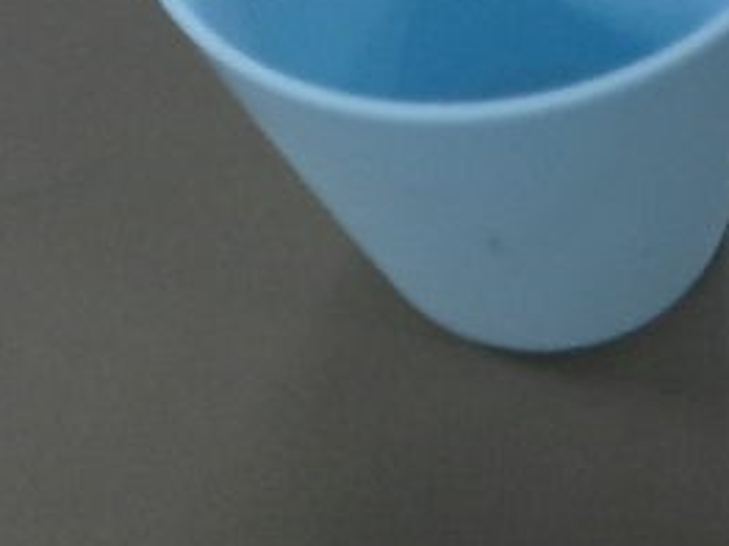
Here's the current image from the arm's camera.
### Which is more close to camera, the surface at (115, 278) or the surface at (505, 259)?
the surface at (505, 259)

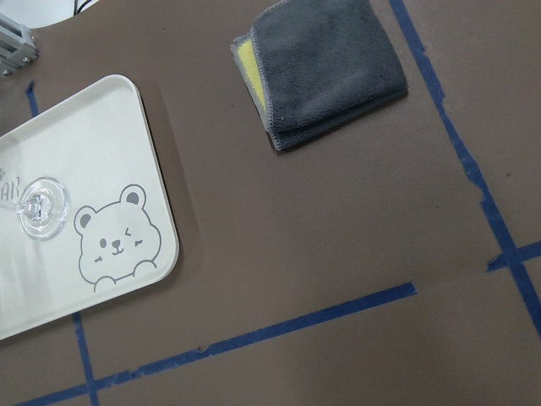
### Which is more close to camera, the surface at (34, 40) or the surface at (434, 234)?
the surface at (434, 234)

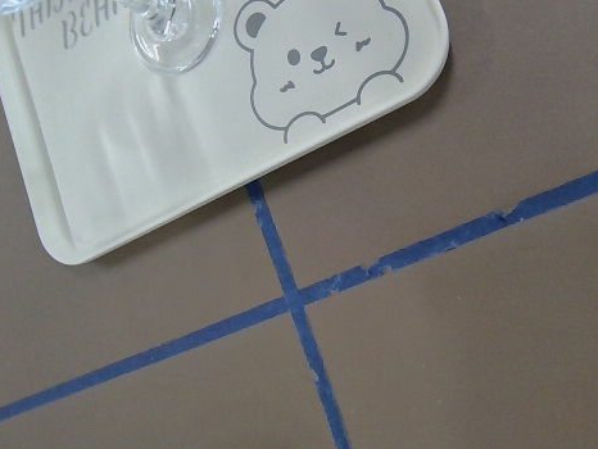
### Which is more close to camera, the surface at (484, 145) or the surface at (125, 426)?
the surface at (484, 145)

